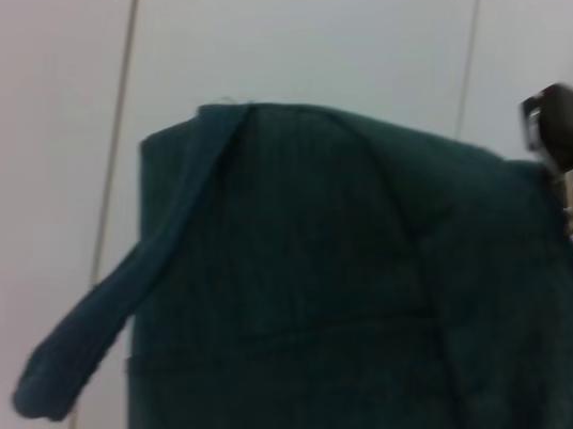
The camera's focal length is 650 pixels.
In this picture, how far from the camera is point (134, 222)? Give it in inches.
18.6 in

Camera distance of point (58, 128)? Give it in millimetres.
439 mm

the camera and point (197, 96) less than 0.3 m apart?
no

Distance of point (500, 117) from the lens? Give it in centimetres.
70.9 cm

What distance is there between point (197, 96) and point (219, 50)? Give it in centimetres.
4.1 cm

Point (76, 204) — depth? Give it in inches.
17.7 in

